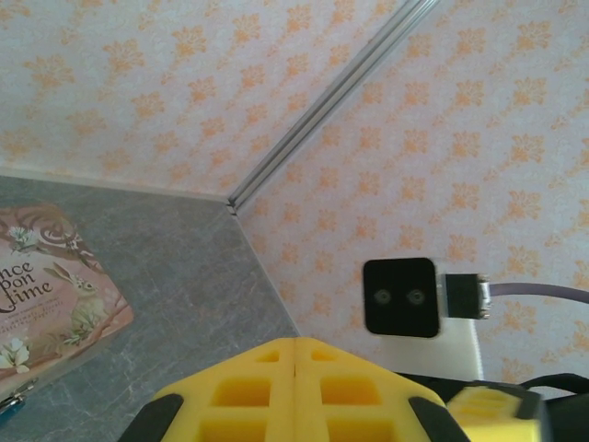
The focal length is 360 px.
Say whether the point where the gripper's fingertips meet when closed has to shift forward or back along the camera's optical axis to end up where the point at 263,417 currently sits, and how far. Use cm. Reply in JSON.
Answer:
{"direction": "back", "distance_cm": 3.5}

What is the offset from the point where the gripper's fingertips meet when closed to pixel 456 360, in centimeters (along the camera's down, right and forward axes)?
(3.2, 7.9, 7.9)

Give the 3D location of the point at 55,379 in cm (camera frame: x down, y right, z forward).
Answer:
(17.2, -25.6, 39.1)

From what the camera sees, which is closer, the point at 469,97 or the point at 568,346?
the point at 568,346

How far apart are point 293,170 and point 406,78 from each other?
1.032 feet

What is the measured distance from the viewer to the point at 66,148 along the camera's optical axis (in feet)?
1.867

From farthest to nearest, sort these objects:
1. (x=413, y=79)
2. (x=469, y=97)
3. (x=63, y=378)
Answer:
1. (x=413, y=79)
2. (x=469, y=97)
3. (x=63, y=378)

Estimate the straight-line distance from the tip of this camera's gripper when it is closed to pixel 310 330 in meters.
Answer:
0.757

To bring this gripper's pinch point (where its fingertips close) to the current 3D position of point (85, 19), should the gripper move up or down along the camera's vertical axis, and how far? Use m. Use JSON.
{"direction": "up", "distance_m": 0.283}

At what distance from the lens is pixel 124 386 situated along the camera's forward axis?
1.437 ft

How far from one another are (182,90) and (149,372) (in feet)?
1.425

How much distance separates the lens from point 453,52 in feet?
2.197

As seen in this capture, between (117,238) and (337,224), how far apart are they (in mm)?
438

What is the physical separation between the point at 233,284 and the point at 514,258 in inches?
19.68

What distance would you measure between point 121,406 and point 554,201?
687 mm

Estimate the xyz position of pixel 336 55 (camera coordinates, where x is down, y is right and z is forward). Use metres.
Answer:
(-0.331, 0.093, 0.719)

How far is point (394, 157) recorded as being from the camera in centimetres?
72.6

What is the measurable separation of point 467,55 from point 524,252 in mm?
366

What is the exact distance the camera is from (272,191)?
0.897 m

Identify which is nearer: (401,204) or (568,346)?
(568,346)

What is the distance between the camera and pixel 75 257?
1.330ft

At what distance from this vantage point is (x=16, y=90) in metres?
0.464

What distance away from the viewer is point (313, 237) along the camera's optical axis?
2.715 feet

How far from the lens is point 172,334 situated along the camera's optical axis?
1.743 ft

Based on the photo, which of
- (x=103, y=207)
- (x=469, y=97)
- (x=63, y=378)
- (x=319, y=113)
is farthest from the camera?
(x=319, y=113)

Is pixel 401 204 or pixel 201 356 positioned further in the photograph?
pixel 401 204

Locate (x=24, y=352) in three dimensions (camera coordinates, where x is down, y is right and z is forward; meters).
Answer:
(0.114, -0.232, 0.314)
